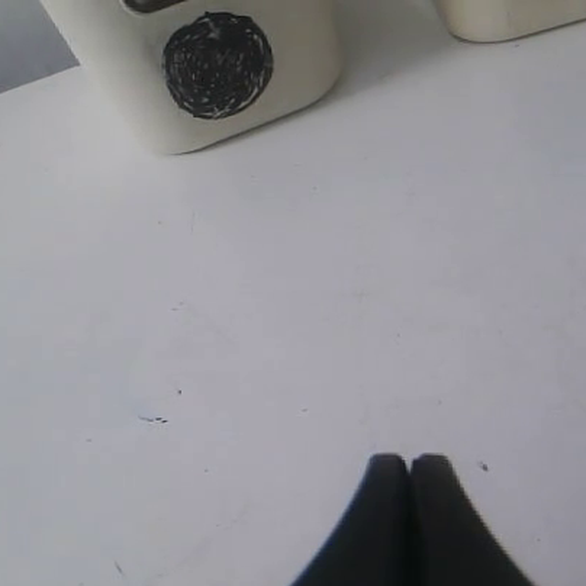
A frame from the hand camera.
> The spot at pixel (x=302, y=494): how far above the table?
0.000m
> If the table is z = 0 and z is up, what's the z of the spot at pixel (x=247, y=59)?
0.051m
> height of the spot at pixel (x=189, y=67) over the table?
0.059m
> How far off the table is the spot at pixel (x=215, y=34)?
0.072m
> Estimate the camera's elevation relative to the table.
0.230m
